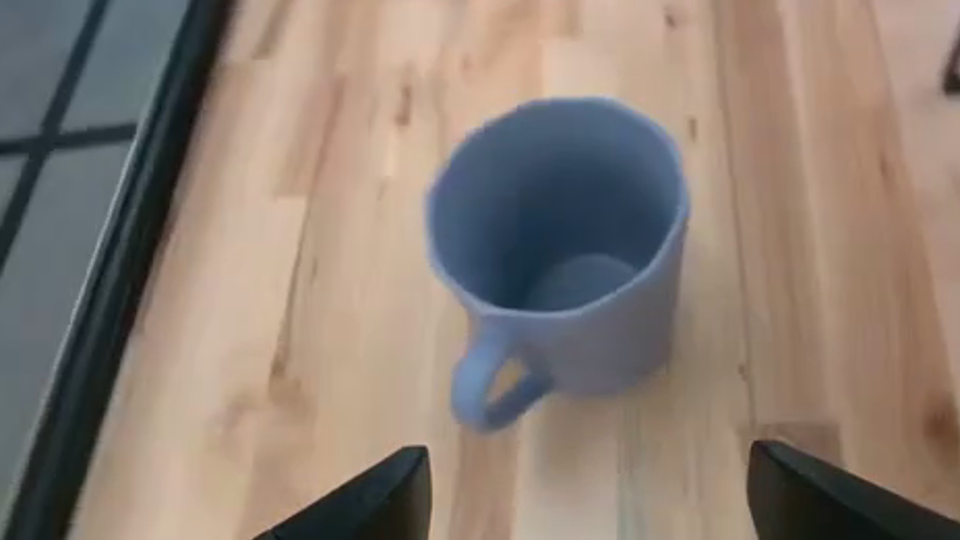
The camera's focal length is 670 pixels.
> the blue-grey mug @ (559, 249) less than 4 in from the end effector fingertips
no
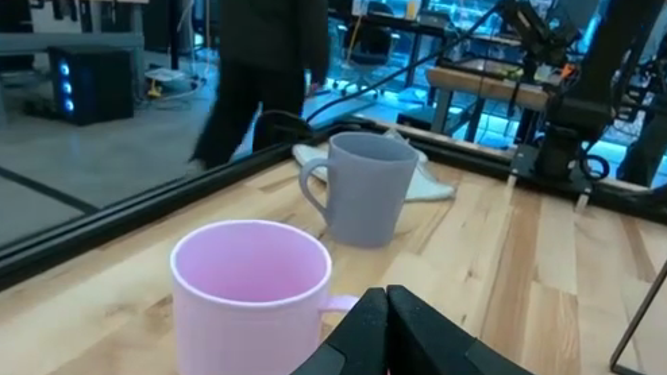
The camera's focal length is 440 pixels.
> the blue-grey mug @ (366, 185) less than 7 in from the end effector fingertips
no
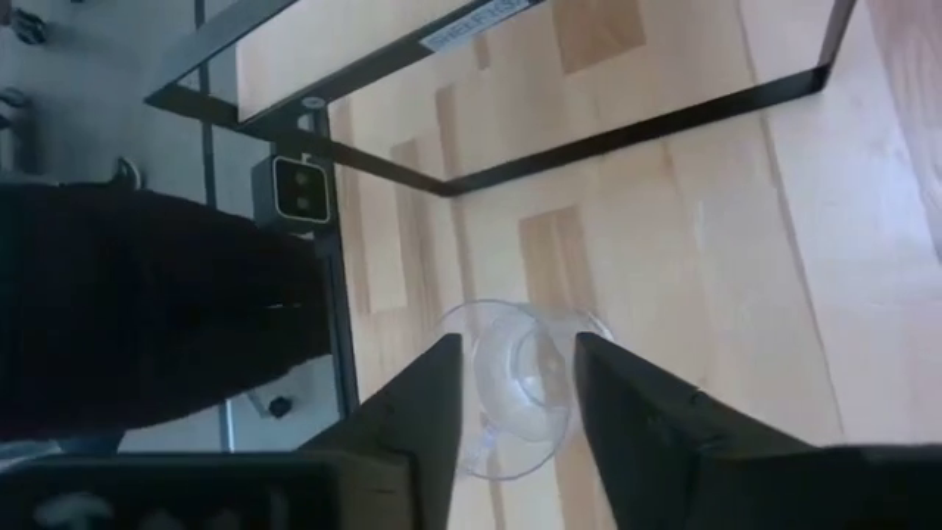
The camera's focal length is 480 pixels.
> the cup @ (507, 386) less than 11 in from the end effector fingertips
yes
